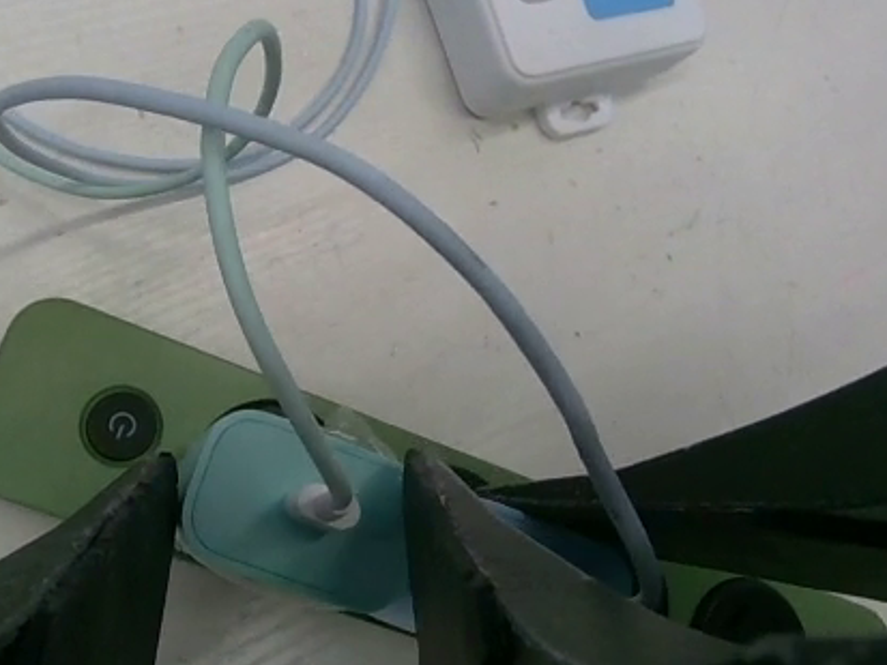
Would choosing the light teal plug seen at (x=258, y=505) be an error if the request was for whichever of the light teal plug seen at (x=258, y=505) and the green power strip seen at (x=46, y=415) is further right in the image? No.
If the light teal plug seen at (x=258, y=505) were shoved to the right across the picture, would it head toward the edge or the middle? The middle.
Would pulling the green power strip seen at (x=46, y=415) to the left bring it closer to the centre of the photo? No.
